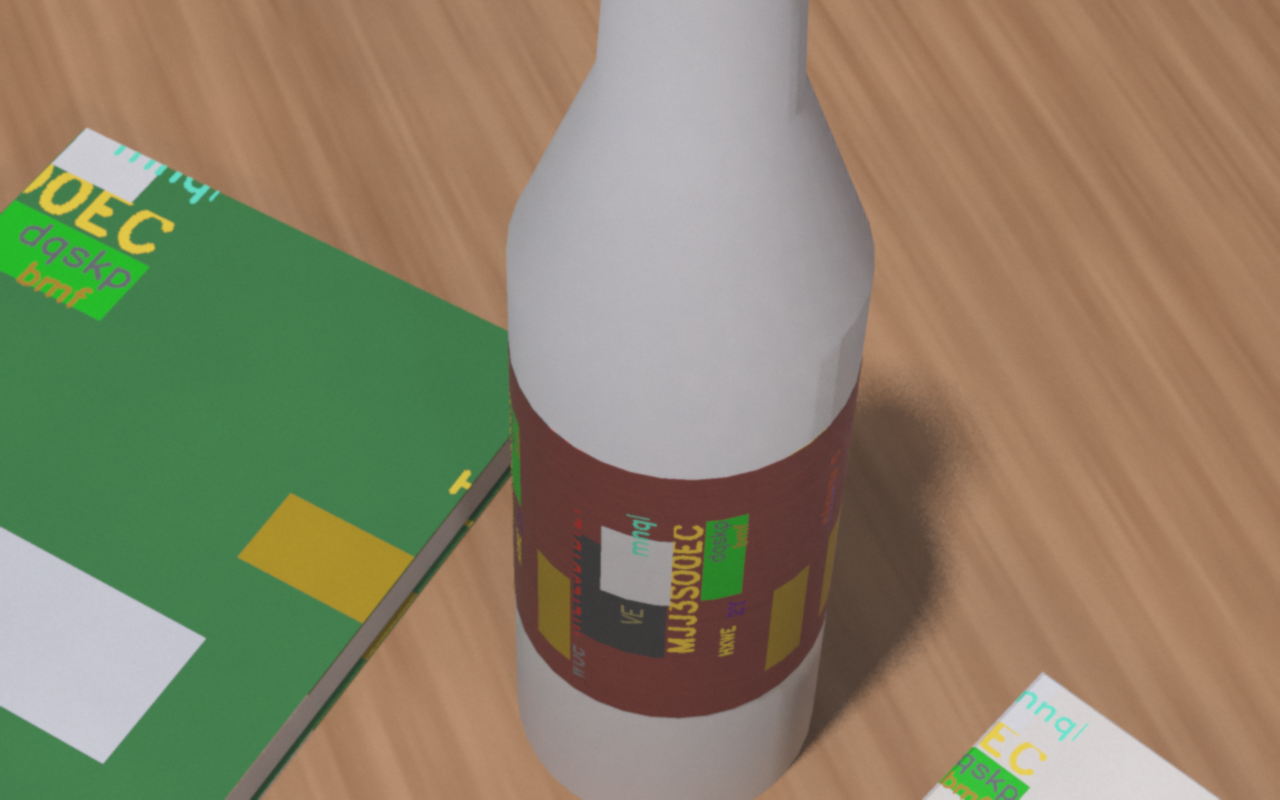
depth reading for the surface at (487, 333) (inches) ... 23.1
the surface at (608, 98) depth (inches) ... 15.8
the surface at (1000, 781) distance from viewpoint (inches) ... 18.3
